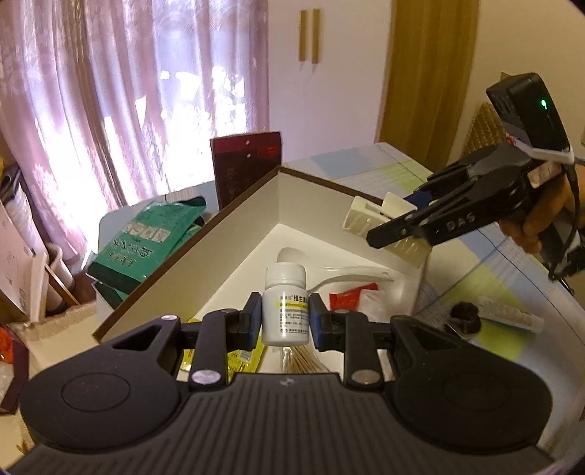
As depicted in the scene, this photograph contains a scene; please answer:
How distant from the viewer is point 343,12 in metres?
0.641

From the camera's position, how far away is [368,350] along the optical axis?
2.83 inches

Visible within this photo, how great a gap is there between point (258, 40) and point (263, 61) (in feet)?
0.404

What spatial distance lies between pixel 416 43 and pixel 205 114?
1.058 metres

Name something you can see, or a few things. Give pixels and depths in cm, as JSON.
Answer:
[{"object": "box", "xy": [256, 205], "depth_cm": 39.1}, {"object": "white cupboard", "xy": [329, 80], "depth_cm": 86.0}, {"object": "ochre drape", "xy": [428, 66], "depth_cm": 66.0}]

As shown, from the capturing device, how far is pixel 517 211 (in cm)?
13.2

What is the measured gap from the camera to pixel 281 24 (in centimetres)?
94.8

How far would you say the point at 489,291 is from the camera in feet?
1.221

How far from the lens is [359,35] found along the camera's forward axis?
2.105ft

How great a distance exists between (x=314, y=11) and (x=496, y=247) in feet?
3.064

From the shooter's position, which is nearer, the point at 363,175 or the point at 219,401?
the point at 219,401

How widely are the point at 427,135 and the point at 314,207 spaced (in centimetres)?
72.9

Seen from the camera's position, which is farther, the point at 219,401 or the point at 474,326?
the point at 474,326

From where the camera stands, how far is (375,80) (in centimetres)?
67.3

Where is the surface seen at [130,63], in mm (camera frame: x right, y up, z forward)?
(-700, 757, 894)

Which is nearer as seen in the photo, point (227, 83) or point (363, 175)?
point (363, 175)

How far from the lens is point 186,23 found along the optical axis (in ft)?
3.012

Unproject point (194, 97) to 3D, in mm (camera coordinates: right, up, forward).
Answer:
(-462, 674, 1191)
